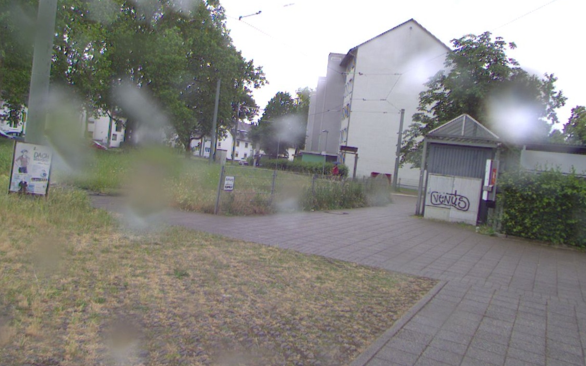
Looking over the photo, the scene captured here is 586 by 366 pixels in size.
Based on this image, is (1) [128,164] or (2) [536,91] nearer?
(1) [128,164]

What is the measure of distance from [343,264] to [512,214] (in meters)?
6.91

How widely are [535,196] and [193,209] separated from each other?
803 cm

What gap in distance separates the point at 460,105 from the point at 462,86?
3.32 metres

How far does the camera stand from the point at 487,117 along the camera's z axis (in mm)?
37557

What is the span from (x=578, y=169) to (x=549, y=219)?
175 centimetres

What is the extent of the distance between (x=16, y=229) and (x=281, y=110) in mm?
70915

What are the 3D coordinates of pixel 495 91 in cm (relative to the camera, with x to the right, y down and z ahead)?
(1477, -653, 3861)

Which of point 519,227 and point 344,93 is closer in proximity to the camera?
point 519,227

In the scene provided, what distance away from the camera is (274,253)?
786 centimetres

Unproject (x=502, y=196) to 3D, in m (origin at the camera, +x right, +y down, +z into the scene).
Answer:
(5.16, 0.31, 13.08)

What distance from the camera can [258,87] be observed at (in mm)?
48246

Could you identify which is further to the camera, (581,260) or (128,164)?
(128,164)

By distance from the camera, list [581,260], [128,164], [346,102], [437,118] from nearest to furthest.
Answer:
[581,260]
[128,164]
[437,118]
[346,102]

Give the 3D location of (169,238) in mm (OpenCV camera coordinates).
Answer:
(-1976, 845, 8043)

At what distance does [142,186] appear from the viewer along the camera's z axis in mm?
16185

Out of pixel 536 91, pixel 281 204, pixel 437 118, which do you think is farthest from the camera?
pixel 536 91

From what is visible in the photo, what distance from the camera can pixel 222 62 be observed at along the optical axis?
45299mm

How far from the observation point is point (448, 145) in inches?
647

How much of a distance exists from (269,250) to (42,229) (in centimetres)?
342

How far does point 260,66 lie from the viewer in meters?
47.7

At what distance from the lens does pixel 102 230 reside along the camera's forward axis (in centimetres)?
778

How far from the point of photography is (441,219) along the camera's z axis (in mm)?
16183
